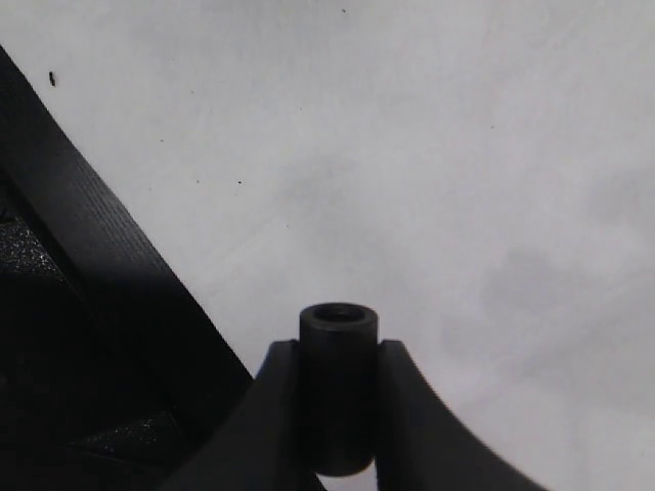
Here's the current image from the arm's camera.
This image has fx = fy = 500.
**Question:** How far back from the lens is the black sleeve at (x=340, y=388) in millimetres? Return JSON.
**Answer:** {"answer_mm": 105}

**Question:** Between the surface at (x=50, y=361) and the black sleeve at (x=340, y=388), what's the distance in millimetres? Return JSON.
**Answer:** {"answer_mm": 248}

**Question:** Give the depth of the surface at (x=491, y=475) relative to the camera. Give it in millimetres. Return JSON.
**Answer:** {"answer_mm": 70}

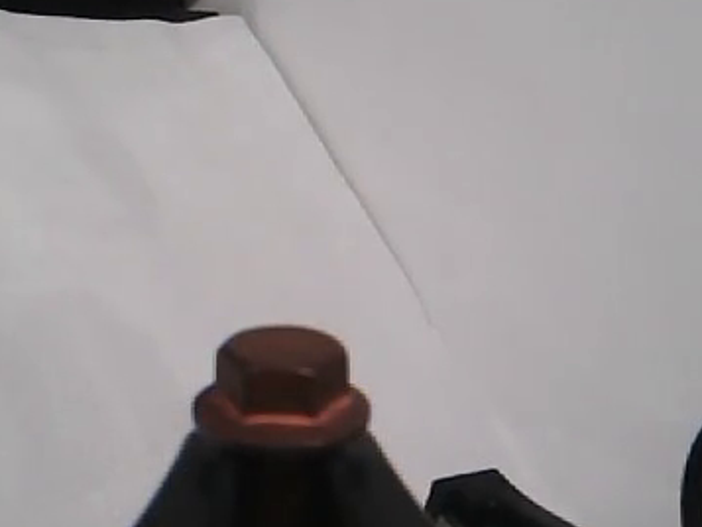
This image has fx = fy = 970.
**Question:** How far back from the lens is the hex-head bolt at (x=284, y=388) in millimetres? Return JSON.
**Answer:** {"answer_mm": 103}

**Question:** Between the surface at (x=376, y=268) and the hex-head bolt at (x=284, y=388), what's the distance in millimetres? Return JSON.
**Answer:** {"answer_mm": 660}

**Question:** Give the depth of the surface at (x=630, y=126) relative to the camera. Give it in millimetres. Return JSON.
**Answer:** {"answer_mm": 675}

